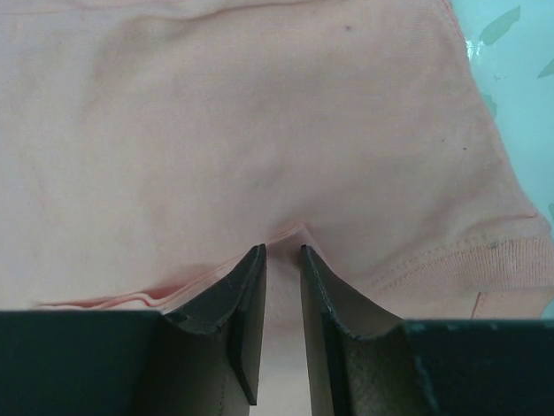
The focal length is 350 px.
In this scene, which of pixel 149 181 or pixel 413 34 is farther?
pixel 149 181

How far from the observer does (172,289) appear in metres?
0.17

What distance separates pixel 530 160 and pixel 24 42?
21.2cm

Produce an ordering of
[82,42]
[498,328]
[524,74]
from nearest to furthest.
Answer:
[498,328] → [524,74] → [82,42]

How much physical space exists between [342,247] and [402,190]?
0.04 meters

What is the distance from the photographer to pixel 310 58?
0.13 meters

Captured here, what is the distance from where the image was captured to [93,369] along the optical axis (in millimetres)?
31

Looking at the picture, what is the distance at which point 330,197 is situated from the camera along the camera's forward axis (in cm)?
14.8

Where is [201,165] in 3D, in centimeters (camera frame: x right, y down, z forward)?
(-3.3, -1.8, 15.3)

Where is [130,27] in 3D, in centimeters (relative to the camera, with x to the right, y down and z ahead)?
(-5.8, -7.2, 14.0)

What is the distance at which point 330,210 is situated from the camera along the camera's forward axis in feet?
0.49

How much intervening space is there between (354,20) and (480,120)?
0.199 feet

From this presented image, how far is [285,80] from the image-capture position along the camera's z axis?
0.14 m

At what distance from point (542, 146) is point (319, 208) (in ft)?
0.29

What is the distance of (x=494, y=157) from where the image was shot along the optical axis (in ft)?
0.43

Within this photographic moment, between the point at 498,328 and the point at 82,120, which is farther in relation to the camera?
the point at 82,120

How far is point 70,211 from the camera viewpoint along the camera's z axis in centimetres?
17.1

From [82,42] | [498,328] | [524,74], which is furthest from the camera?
[82,42]

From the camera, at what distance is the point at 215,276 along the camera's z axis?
0.550 ft

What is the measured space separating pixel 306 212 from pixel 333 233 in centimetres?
1.5

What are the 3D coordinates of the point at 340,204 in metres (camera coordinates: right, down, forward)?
(0.027, -0.002, 0.148)

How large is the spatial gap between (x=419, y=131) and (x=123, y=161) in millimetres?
127

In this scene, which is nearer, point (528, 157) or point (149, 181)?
point (528, 157)
